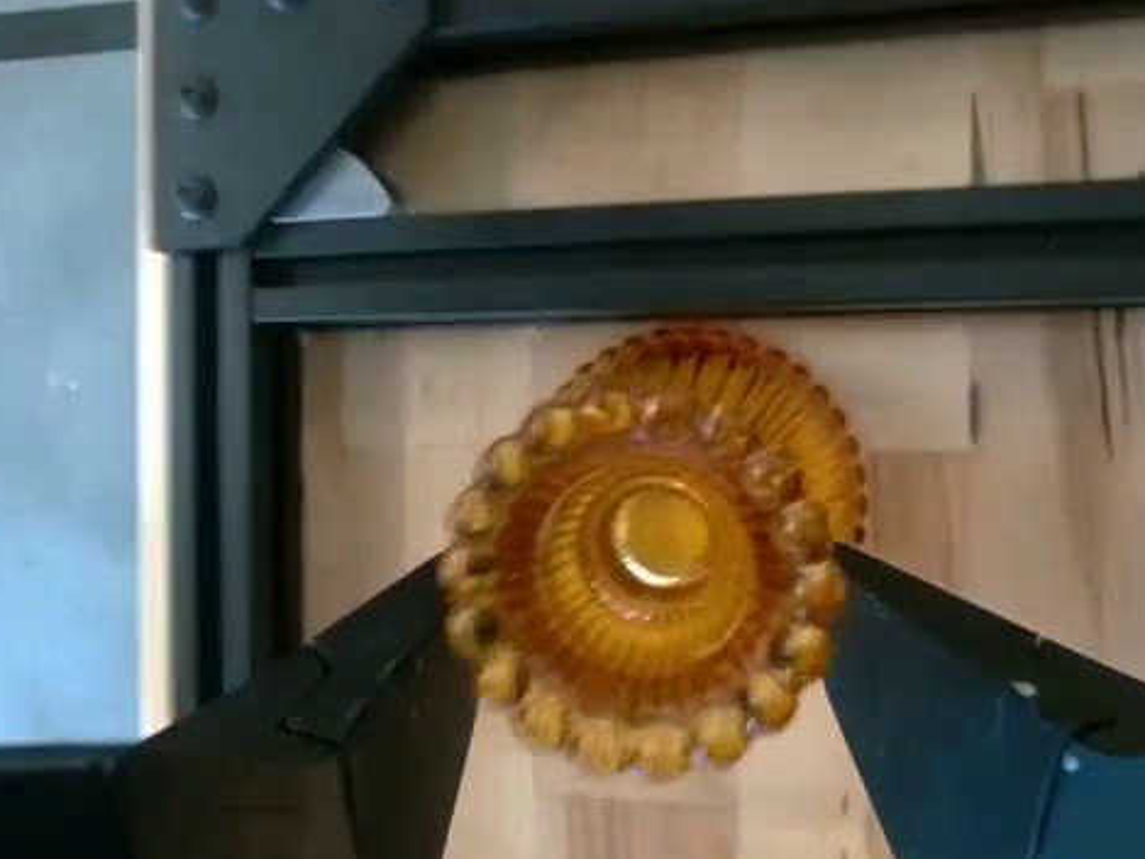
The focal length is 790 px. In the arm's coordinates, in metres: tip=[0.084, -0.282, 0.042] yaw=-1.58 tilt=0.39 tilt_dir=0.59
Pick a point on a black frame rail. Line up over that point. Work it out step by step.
Black frame rail: pixel (770, 240)
Where the gripper would land: (663, 569)
Gap right in the picture ≈ 0.014 m
Gap up in the picture ≈ 0.053 m
Picture right, in the arm's axes = (cos(yaw), sin(yaw)) = (cos(-1.58), sin(-1.58)) = (-0.009, -1.000)
Picture up, in the arm's axes = (-sin(yaw), cos(yaw)) = (1.000, -0.009)
Move = gap right × picture right + gap up × picture up = 0.014 × (-0.009, -1.000) + 0.053 × (1.000, -0.009) = (0.053, -0.014) m
New position = tip + move = (0.084, -0.282) + (0.053, -0.014) = (0.137, -0.296) m
Distance to move = √(0.053² + (-0.014)²) = 0.055 m
Already lined up (within 0.02 m)? 0.055 ≥ 0.02, so no
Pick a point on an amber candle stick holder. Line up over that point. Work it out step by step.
Amber candle stick holder: pixel (650, 545)
Where the gripper would land: (663, 569)
Gap right in the picture ≈ 0.001 m
Gap up in the picture ≈ 0.007 m
Picture right, in the arm's axes = (cos(yaw), sin(yaw)) = (cos(-1.58), sin(-1.58)) = (-0.009, -1.000)
Picture up, in the arm's axes = (-sin(yaw), cos(yaw)) = (1.000, -0.009)
Move = gap right × picture right + gap up × picture up = 0.001 × (-0.009, -1.000) + 0.007 × (1.000, -0.009) = (0.007, -0.001) m
New position = tip + move = (0.084, -0.282) + (0.007, -0.001) = (0.091, -0.283) m
Distance to move = √(0.007² + (-0.001)²) = 0.007 m
Already lined up (within 0.02 m)? 0.007 < 0.02, so yes
